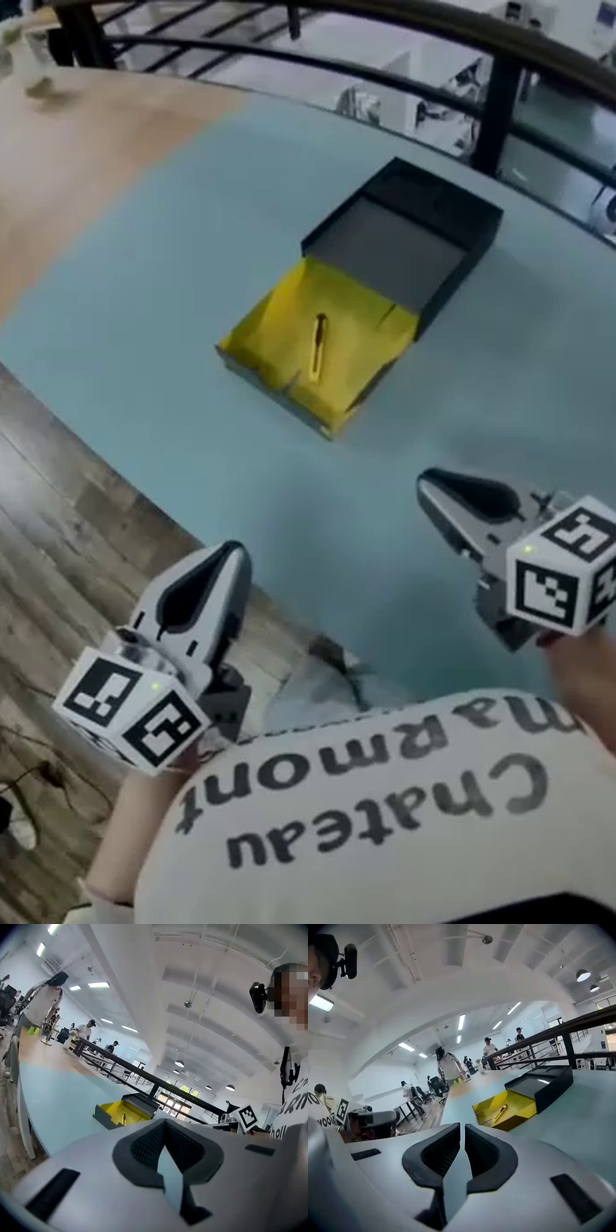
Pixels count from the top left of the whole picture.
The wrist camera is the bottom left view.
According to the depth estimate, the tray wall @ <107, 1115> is 0.31 metres from the camera.
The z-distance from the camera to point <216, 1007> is 1.96 metres.
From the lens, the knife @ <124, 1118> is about 0.40 metres away.
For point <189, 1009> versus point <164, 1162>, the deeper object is point <189, 1009>.
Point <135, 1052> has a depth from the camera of 5.28 metres.
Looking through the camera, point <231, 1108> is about 0.72 metres away.
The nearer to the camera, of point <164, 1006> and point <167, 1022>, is point <164, 1006>.
